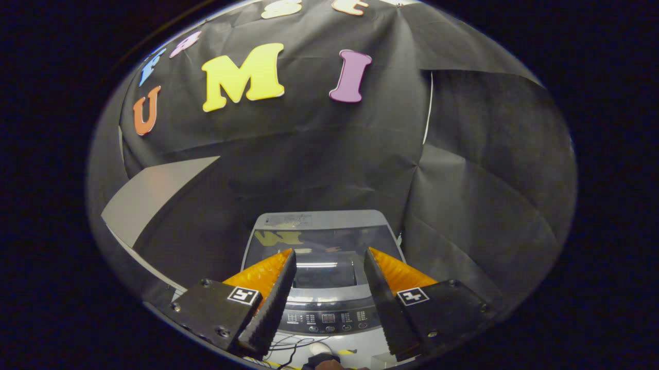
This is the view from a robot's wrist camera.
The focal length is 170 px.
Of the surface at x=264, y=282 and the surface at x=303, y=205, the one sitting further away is the surface at x=303, y=205.
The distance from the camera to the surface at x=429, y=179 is 63 cm.
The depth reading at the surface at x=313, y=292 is 23 cm.
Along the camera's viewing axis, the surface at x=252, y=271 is 10 cm out.
